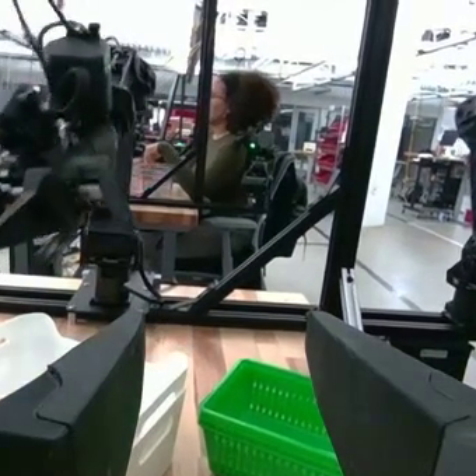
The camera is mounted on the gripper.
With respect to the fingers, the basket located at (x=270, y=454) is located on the right.
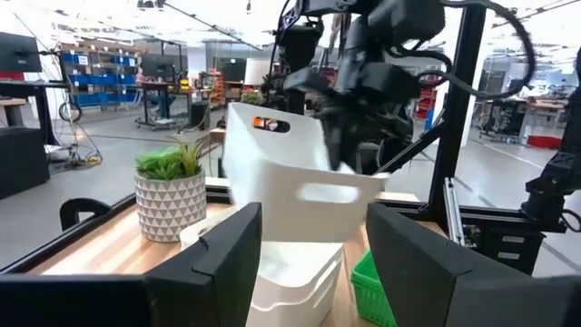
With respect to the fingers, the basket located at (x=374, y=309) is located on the right.
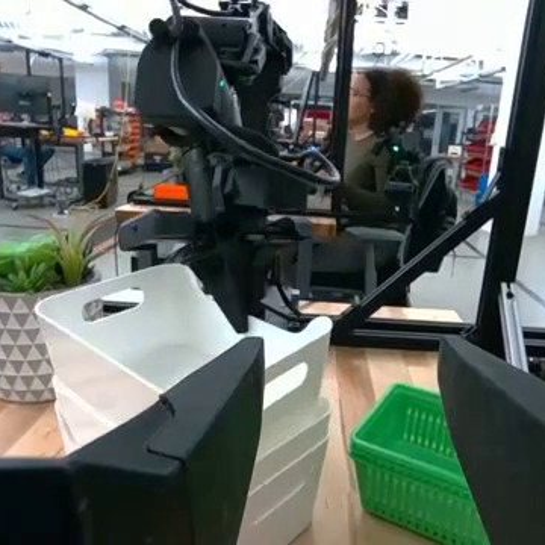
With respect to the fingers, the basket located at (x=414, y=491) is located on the right.
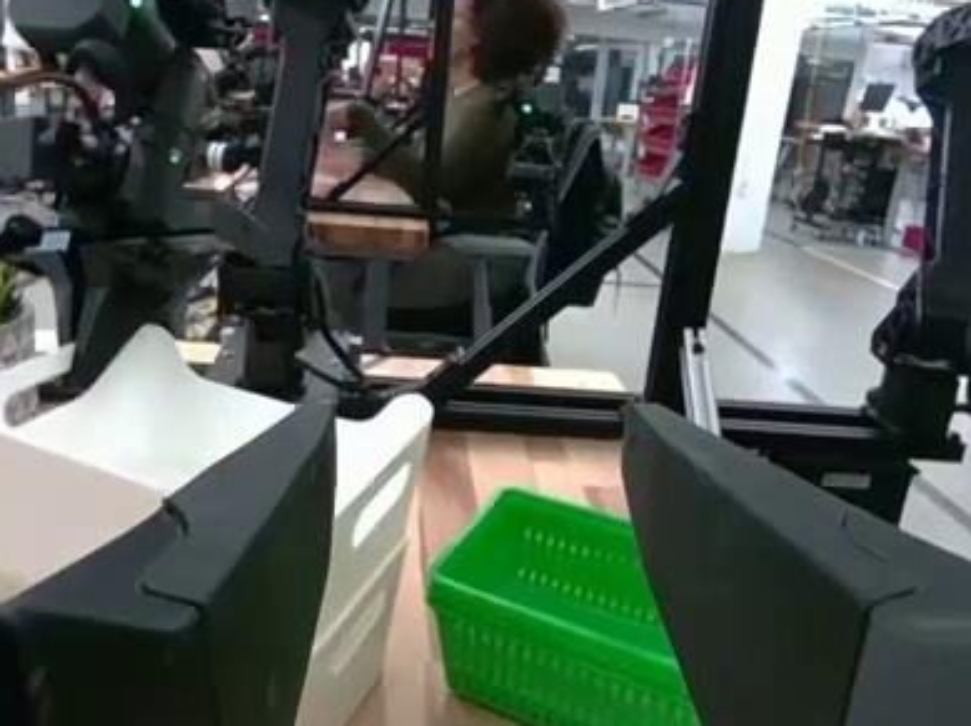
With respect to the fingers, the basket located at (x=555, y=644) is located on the right.
